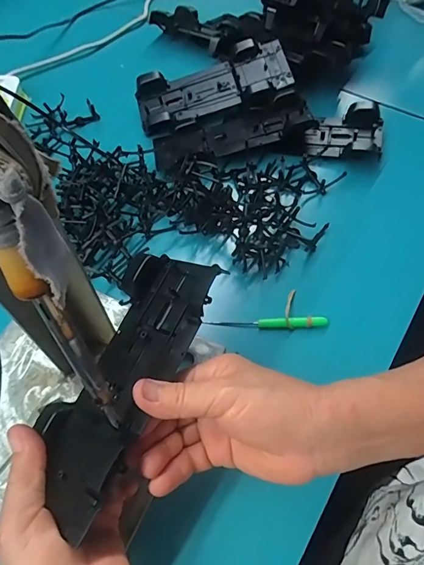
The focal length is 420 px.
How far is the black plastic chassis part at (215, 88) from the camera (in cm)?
51.8
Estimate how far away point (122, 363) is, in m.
0.263
